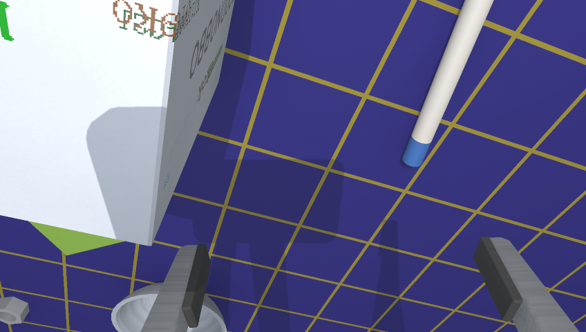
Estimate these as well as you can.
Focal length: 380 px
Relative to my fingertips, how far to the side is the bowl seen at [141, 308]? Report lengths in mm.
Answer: Roughly 121 mm left.
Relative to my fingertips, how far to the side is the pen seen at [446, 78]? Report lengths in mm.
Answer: Roughly 50 mm right.
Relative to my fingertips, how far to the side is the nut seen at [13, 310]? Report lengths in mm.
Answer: Roughly 215 mm left.
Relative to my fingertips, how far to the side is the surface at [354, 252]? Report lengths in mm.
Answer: Roughly 26 mm right.
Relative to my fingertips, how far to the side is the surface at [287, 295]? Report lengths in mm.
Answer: Roughly 17 mm left.
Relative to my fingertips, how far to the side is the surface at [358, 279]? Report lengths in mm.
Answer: Roughly 31 mm right.
